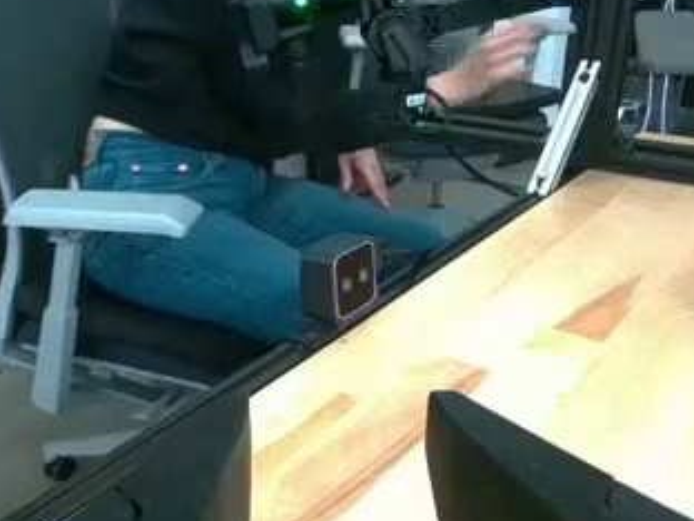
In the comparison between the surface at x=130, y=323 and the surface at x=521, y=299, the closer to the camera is the surface at x=521, y=299.
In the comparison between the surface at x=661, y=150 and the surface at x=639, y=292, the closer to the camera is the surface at x=639, y=292.
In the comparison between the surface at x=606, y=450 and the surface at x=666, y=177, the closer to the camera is the surface at x=606, y=450.
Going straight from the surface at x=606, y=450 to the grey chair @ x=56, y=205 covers 518 millimetres.
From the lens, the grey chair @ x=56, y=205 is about 659 millimetres away.
